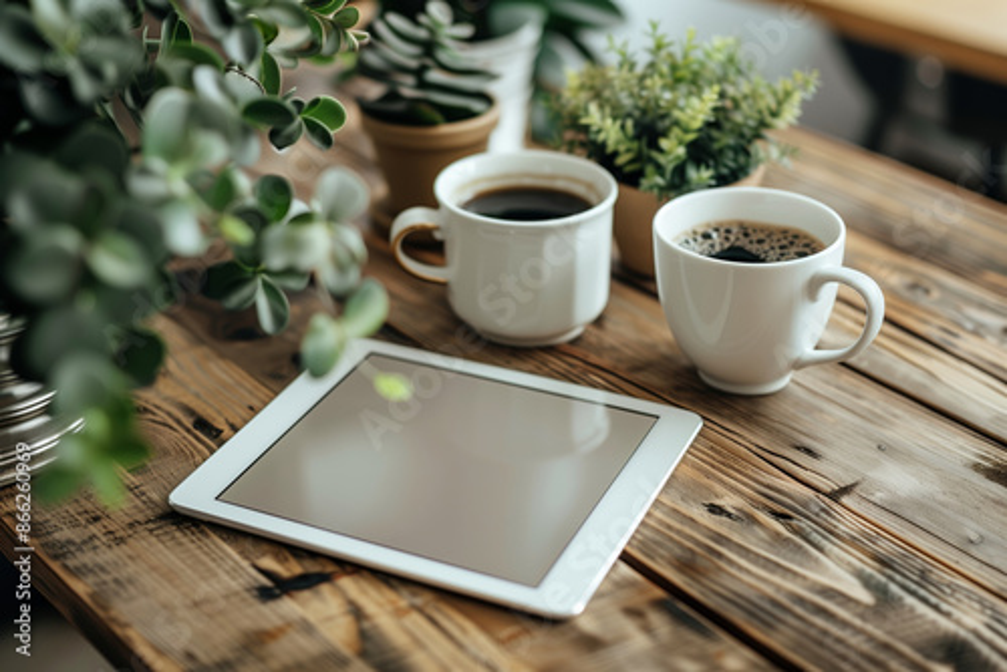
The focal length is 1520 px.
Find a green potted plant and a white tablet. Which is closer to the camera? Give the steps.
Green potted plant: at (675, 125), depth ≈ 79.3 cm
White tablet: at (448, 473), depth ≈ 69.2 cm
Depths: 69.2 < 79.3
Closer to the camera: white tablet
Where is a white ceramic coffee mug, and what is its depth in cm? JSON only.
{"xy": [756, 296], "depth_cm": 70.2}
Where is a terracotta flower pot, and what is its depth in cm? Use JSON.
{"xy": [643, 224], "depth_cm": 82.0}
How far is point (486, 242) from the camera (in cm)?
74.9
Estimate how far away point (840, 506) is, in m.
0.680
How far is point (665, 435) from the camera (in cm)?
71.5
